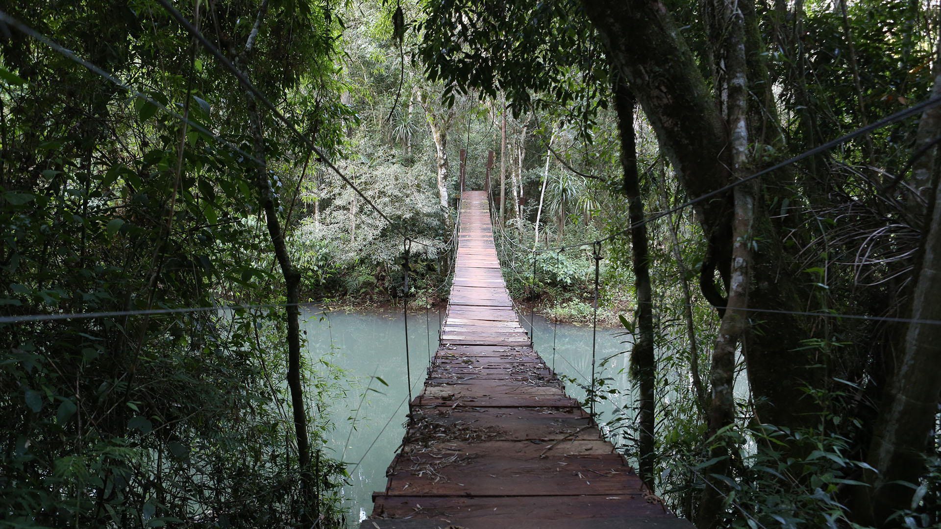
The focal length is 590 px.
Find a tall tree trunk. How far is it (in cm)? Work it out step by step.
Pixel: (640, 288)
Edge pixels: (620, 79), (651, 492)
Size in the image = √((651 − 620)² + (492 − 79)²) = 414 px
Physical size ≈ 270.0 cm
Distance = focal length × physical size ÷ size in the image = 590 × 270.0 ÷ 414 = 384.8 cm
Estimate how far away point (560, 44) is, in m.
4.008
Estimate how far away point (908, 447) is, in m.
2.432
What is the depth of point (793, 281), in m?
2.843
